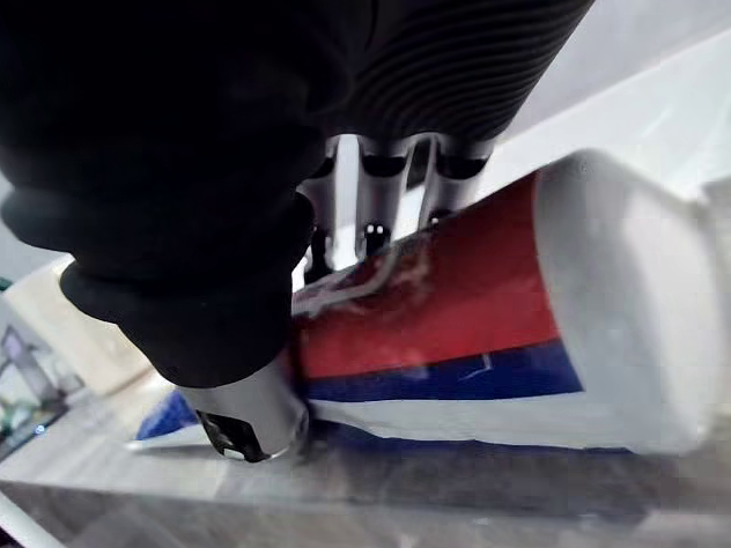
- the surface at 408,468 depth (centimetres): 8
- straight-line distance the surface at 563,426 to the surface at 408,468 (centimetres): 4
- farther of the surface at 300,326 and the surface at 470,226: surface at 300,326
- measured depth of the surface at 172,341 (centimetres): 7
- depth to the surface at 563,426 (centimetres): 6
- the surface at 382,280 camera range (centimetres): 8
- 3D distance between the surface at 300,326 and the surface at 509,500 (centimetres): 6
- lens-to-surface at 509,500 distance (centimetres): 7
